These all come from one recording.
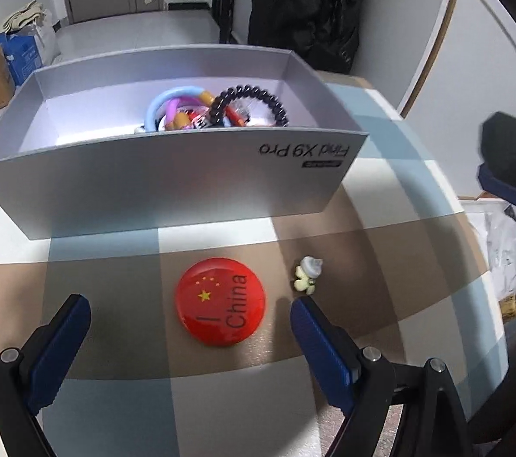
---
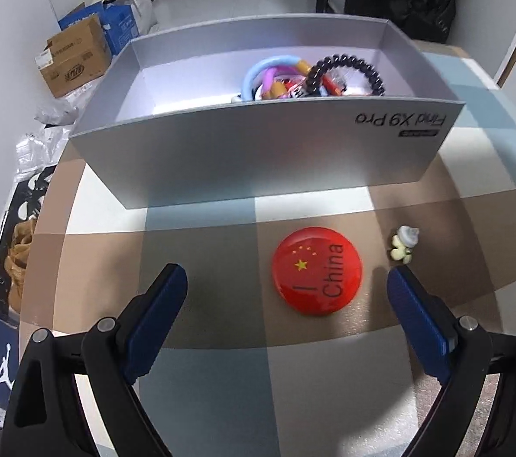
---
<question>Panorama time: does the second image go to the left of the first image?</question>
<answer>yes</answer>
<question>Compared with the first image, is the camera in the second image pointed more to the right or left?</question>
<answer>left</answer>
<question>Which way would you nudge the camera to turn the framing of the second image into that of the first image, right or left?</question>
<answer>right</answer>
